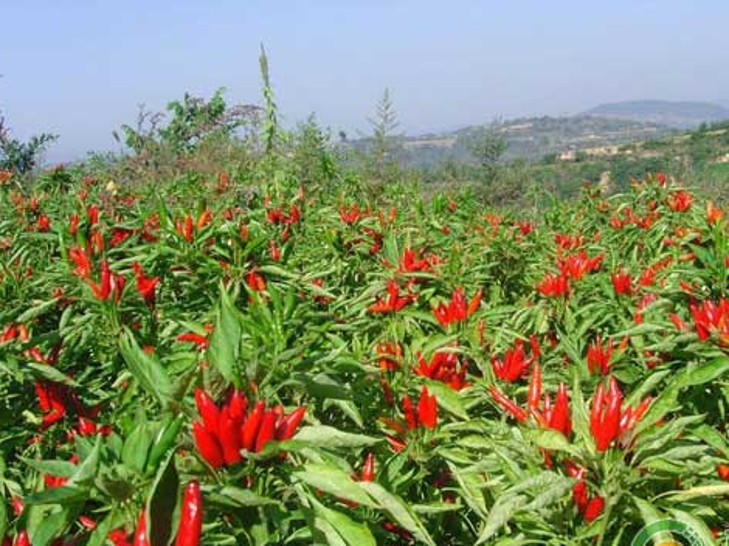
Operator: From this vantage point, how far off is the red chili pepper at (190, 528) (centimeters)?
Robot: 87.5 cm
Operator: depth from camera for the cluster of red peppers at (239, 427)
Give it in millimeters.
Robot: 994 mm
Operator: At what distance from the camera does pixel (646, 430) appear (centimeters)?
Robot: 114.0 cm
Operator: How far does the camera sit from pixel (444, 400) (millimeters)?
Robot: 1375 mm
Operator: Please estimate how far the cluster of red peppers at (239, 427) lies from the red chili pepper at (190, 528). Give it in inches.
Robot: 5.5 in
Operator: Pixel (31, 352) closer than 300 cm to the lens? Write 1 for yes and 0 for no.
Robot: 1
